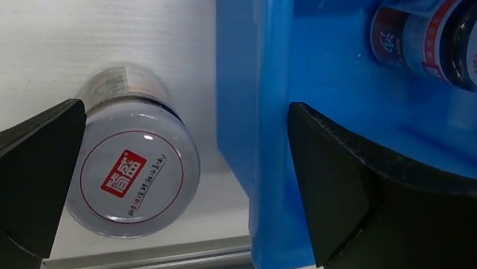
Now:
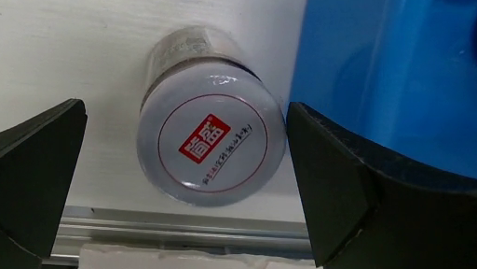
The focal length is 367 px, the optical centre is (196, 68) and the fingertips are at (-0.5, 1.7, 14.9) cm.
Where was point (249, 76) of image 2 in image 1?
[160, 110]
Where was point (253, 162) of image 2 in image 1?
[173, 189]
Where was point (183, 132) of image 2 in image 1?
[103, 169]
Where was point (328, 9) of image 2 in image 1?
[230, 38]
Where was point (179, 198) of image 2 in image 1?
[108, 233]
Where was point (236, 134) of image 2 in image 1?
[152, 165]
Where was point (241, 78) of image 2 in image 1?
[153, 113]
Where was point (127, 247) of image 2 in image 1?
out of view
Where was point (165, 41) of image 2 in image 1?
[88, 85]
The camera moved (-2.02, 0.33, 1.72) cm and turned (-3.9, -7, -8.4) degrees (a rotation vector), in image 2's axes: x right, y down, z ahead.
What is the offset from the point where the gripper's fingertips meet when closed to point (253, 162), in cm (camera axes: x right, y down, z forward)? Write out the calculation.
In image 1: (173, 189)
Lens distortion: small
Without the rotation = (173, 189) rotated by (3.9, 7, 8.4) degrees = (203, 160)
Parallax in x = 203 − 253 = -50 px
Pixels from centre = 203 − 196 = 7 px
Depth = (focal length × move right − pixels from centre × move ahead) ÷ parallax = (367 × (-2.02) − 7 × 1.72) ÷ (-50) = (-741.34 − 12.04) ÷ (-50) = -753.38 ÷ (-50) = 15.1 cm
Right of the camera = (x − centre x) × depth ÷ focal length = (253 − 196) × 15.1 ÷ 367 = 2.3 cm
Down from the camera = (y − centre y) × depth ÷ focal length = (162 − 68) × 15.1 ÷ 367 = 3.9 cm
Offset = (right, down, depth) − fingertips = (2.3, 3.9, 15.1) − (-0.5, 1.7, 14.9) = (2.8, 2.2, 0.2) cm
Between the fingers? maybe
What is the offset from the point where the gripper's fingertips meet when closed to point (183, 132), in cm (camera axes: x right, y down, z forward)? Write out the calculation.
In image 1: (103, 169)
Lens distortion: small
Without the rotation = (103, 169) rotated by (3.9, 7, 8.4) degrees = (139, 130)
Parallax in x = 139 − 183 = -44 px
Pixels from centre = 139 − 196 = -57 px
Depth = (focal length × move right − pixels from centre × move ahead) ÷ parallax = (367 × (-2.02) − (-57) × 1.72) ÷ (-44) = (-741.34 − (-98.04)) ÷ (-44) = -643.3 ÷ (-44) = 14.6 cm
Right of the camera = (x − centre x) × depth ÷ focal length = (183 − 196) × 14.6 ÷ 367 = -0.5 cm
Down from the camera = (y − centre y) × depth ÷ focal length = (132 − 68) × 14.6 ÷ 367 = 2.5 cm
Offset = (right, down, depth) − fingertips = (-0.5, 2.5, 14.6) − (-0.5, 1.7, 14.9) = (0.0, 0.8, -0.3) cm
Between the fingers? yes
